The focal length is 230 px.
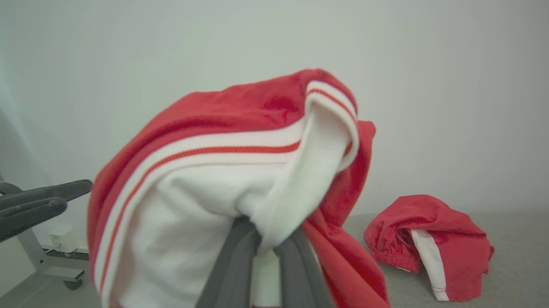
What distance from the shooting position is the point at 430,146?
55.9 centimetres

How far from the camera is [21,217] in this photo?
160mm

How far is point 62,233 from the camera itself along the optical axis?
2.676 feet

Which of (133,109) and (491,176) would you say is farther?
(133,109)

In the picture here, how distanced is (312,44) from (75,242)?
45.28 inches

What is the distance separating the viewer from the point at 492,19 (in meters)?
0.47

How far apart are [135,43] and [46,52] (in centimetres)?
32.4

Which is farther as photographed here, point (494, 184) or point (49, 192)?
point (494, 184)

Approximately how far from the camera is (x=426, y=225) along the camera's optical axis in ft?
0.99

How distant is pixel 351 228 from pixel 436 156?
0.31 m

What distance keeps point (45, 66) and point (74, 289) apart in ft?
2.54

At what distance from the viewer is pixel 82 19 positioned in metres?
0.61

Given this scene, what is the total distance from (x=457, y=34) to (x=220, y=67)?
0.55 m

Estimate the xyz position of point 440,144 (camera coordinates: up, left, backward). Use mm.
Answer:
(24, -411, -554)

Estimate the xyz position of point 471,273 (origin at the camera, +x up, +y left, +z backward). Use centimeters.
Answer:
(-15.0, -25.0, -26.1)

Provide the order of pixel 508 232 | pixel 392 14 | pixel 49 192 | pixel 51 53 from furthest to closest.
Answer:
pixel 51 53, pixel 392 14, pixel 508 232, pixel 49 192

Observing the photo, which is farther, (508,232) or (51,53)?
(51,53)

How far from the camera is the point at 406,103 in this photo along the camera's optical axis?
1.783ft

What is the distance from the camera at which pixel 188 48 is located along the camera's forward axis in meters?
0.59

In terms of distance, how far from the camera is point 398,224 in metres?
0.32

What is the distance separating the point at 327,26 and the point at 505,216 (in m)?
0.53

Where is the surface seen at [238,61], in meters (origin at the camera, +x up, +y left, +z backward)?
(0.233, 0.092, -0.580)

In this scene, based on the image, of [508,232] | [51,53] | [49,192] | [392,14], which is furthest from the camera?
[51,53]
